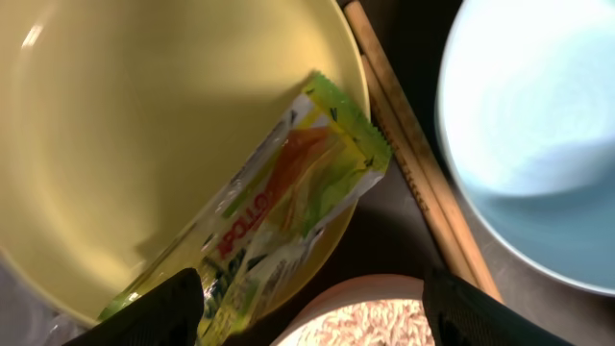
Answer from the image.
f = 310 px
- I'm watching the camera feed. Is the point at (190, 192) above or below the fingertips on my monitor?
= above
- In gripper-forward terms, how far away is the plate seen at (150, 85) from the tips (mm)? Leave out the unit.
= 83
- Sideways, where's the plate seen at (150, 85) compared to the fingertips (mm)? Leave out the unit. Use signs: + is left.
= 77
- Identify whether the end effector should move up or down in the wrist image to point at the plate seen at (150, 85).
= up
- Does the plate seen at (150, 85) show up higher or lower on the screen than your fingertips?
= higher
